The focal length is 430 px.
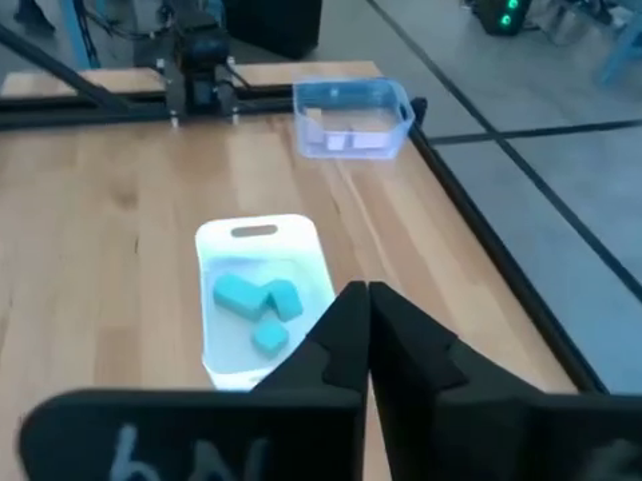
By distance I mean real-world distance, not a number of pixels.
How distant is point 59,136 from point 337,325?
799 millimetres

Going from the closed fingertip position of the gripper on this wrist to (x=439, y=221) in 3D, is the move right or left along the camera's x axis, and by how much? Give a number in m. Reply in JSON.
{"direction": "right", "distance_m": 0.176}

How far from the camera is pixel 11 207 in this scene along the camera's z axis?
0.606 meters

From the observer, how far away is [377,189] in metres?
0.716

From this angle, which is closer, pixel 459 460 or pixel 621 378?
pixel 459 460

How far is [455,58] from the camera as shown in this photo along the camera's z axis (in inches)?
127.24

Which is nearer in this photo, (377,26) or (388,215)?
(388,215)

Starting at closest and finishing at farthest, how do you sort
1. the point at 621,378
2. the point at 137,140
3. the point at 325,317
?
1. the point at 325,317
2. the point at 137,140
3. the point at 621,378

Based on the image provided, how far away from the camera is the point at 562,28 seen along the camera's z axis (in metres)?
3.852

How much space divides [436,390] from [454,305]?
54.1 cm

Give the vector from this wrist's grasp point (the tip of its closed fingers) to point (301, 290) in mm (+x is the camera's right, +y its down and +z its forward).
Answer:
(-35, 46, 446)

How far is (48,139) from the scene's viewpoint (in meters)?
0.710

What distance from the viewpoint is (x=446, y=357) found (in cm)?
6.9

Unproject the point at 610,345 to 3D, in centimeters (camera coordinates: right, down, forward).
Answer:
(112.8, 40.9, 166.3)

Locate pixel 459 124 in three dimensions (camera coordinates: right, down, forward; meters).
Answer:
(0.847, -0.709, 2.631)

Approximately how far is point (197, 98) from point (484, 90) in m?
2.683

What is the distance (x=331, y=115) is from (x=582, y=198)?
1956mm

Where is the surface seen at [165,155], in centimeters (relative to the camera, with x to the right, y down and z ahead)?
(-26.0, -14.1, 71.5)

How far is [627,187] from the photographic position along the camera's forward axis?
235.9 centimetres

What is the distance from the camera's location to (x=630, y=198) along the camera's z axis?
229.7 centimetres

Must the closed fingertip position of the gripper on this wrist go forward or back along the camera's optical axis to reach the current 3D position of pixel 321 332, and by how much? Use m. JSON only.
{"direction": "back", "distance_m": 0.030}

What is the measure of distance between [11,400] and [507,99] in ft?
10.299

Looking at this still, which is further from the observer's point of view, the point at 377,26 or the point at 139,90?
the point at 377,26

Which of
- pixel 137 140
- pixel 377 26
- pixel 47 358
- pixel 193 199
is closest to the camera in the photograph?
pixel 47 358

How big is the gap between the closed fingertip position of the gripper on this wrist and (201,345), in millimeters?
429

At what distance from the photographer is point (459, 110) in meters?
2.749

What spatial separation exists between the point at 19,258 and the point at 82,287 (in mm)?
101
